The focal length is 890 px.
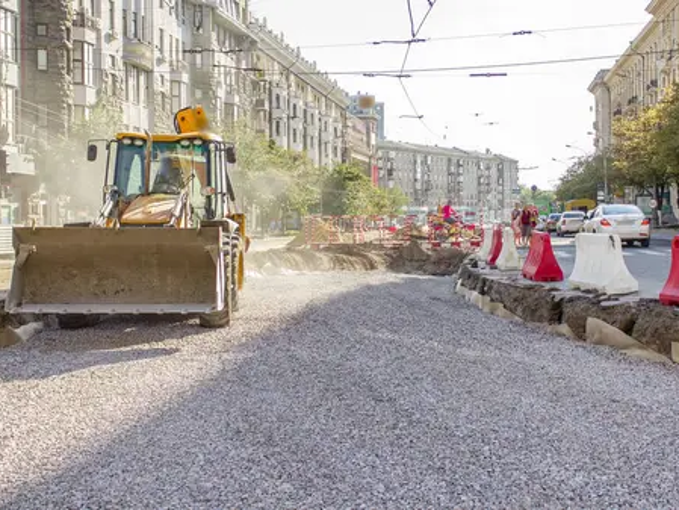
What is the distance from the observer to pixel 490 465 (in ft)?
15.7

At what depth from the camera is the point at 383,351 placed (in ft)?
28.2

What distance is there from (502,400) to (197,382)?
248cm

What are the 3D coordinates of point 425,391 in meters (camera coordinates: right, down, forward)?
(0.65, 1.02, 6.67)

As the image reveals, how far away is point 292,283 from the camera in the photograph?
705 inches

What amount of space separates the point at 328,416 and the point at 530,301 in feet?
20.3

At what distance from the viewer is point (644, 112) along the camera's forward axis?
65562 mm

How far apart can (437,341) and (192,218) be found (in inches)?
154

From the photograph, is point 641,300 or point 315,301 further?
point 315,301

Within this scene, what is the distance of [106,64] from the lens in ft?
149

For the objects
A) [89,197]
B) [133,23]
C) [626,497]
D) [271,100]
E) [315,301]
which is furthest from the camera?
[271,100]

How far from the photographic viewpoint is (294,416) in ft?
19.6

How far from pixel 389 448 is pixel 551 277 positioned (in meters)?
9.38

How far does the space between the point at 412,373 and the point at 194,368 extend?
76.4 inches

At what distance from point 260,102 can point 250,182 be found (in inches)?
740

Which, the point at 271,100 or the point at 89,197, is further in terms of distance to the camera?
the point at 271,100

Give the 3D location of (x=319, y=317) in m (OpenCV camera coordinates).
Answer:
(-0.25, 0.79, 11.44)

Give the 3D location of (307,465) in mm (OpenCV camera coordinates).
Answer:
(-172, 1142, 4857)

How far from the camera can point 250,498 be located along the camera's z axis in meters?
4.35

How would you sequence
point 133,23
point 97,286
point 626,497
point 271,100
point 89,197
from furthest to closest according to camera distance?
point 271,100
point 133,23
point 89,197
point 97,286
point 626,497

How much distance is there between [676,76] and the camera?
72.7 m

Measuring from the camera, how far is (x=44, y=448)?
17.8 ft

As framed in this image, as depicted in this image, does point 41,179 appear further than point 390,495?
Yes
